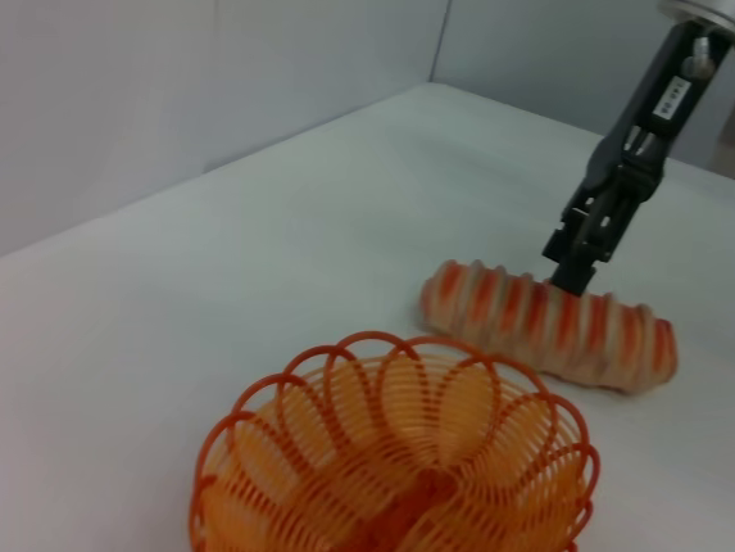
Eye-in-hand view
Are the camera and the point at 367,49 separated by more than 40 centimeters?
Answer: Yep.
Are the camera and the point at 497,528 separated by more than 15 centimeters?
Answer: Yep.
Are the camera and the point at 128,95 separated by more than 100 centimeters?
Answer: Nope.
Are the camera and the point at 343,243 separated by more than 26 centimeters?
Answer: Yep.
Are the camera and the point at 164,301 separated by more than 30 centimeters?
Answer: Yep.
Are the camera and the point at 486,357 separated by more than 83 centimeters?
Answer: Nope.
